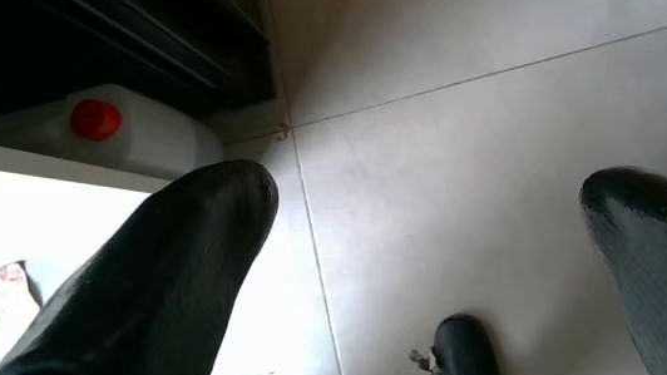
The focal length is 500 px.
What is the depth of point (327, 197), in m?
0.694
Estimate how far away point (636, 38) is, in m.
0.682
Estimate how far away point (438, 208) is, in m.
0.667
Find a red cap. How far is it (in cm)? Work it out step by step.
Position in the image: (102, 127)
Edge pixels: (90, 140), (101, 100)
Apparent span = √((101 − 90)² + (140 − 100)²) = 41 px
Physical span ≈ 4.1 cm
Depth = focal length × physical span / apparent span = 500 × 4.1 / 41 = 50.0 cm
